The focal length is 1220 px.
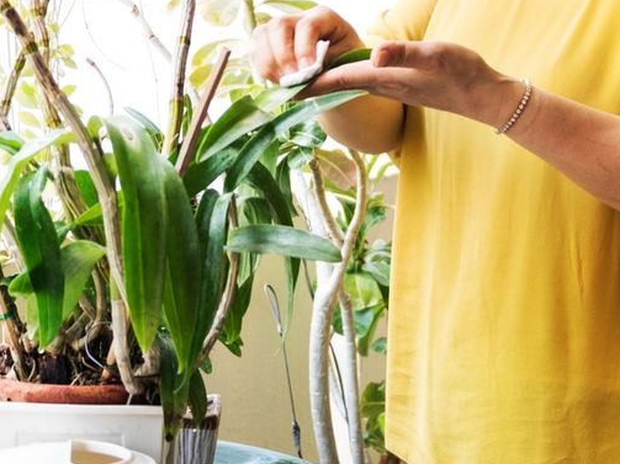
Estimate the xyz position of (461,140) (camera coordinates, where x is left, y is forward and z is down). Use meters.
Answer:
(-0.14, 1.10, -0.08)

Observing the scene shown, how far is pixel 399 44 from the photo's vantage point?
2.91ft

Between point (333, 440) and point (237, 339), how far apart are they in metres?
0.50

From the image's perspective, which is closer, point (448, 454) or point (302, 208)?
point (448, 454)

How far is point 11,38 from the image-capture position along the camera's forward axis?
4.99 ft

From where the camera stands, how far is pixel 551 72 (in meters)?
1.02

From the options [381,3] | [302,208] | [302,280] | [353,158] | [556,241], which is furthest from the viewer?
[381,3]

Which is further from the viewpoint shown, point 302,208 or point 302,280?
point 302,280

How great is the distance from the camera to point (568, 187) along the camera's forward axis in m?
1.02

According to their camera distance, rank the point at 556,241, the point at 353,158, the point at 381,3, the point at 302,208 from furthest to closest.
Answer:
the point at 381,3
the point at 302,208
the point at 353,158
the point at 556,241

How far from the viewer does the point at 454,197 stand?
1.11 m

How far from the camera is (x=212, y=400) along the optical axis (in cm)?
127

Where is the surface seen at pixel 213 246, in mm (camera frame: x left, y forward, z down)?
(81, 1033, 13)

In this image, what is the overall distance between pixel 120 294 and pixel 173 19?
119cm

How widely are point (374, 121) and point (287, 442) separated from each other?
105 cm

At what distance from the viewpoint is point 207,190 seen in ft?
3.49

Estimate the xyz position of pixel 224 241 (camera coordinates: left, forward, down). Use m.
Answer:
(0.07, 1.04, 0.01)

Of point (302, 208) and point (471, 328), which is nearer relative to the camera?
point (471, 328)

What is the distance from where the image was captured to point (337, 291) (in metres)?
1.61

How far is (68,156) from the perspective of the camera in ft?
3.68

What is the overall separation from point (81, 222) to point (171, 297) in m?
0.14

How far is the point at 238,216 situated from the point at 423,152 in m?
0.20

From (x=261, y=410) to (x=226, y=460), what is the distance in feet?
1.78
